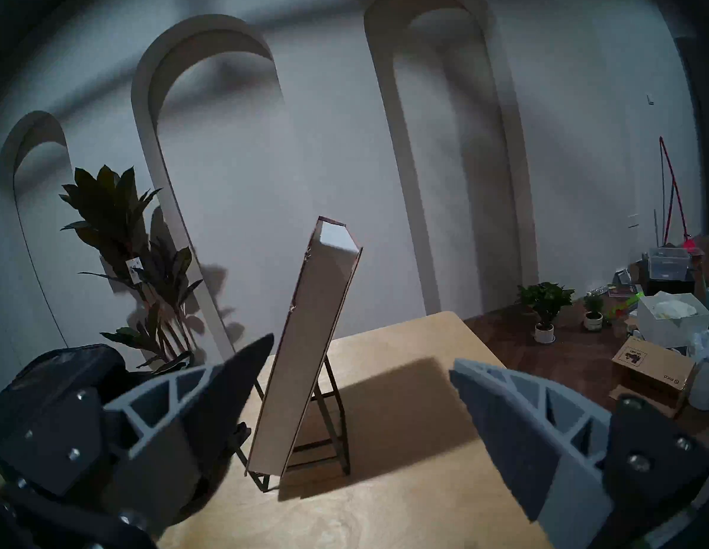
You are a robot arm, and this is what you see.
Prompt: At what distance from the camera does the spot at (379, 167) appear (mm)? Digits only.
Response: 1528

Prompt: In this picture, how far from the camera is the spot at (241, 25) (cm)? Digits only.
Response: 132.4

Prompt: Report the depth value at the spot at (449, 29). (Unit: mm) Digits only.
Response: 1544

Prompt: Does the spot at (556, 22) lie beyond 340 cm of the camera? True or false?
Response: false

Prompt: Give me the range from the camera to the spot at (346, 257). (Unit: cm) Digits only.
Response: 23.0

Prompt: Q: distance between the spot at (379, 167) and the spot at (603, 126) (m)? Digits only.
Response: 1.547

